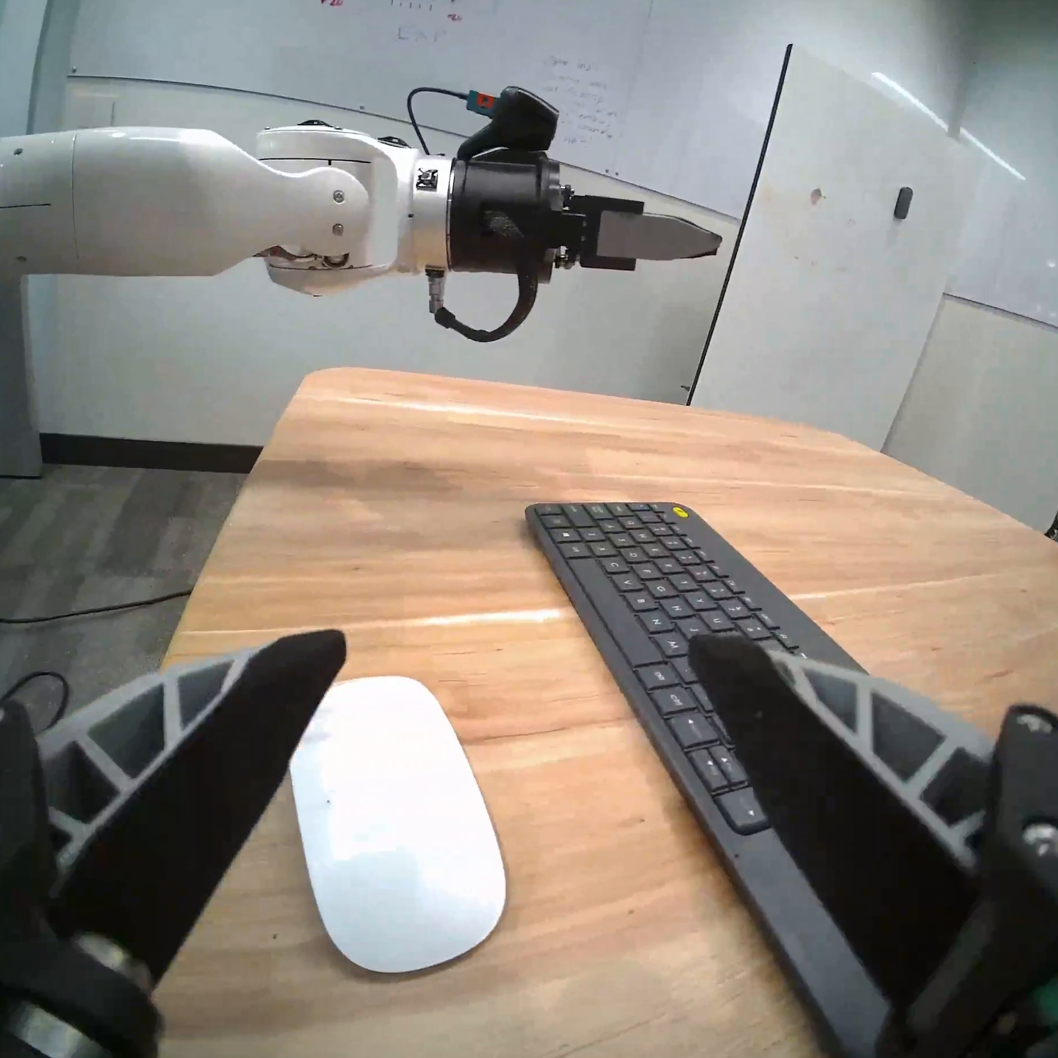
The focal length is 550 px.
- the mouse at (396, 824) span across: 2 inches
